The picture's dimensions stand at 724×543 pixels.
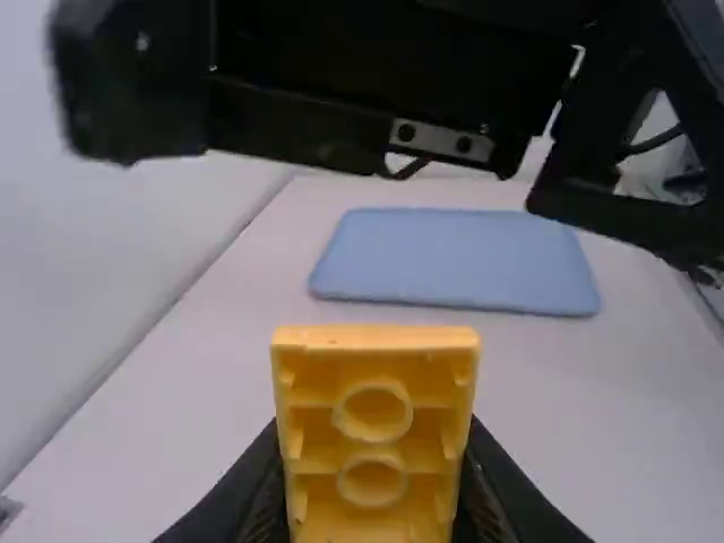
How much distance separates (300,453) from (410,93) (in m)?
0.103

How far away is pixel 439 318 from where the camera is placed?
1.827 ft

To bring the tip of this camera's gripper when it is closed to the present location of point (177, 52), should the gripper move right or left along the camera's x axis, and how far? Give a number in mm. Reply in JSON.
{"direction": "left", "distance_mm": 43}

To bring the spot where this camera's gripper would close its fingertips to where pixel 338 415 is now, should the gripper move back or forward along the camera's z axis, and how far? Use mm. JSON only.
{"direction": "back", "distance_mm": 23}

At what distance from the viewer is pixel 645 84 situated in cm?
10.8

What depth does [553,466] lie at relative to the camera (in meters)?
0.379

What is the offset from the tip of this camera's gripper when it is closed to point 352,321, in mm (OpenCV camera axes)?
(-25, 23, 464)

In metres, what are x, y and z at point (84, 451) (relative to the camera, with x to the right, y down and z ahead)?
(-0.273, 0.167, 0.416)

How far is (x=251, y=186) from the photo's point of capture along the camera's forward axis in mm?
839

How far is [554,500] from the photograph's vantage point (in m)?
0.354

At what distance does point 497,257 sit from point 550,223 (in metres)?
0.156

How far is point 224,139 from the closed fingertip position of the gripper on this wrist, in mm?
87

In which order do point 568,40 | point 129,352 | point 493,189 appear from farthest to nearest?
1. point 493,189
2. point 129,352
3. point 568,40

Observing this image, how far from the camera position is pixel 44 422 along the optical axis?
0.442 metres

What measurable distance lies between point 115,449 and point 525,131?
17.81 inches

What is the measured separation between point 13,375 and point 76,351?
0.225 ft

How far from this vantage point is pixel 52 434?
1.481 ft

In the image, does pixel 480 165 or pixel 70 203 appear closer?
pixel 480 165

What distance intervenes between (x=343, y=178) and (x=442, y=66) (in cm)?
87.8

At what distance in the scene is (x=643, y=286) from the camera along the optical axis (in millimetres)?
590

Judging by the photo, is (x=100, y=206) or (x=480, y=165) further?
(x=100, y=206)

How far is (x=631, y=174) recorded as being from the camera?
2.800 feet

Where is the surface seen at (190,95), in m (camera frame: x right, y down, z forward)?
(-0.043, -0.042, 0.103)

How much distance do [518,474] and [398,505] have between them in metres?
0.025

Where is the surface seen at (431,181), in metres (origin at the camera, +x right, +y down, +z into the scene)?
(0.128, -0.202, 0.945)

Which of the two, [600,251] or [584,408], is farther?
[600,251]

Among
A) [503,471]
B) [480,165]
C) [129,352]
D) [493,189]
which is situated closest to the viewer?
[503,471]
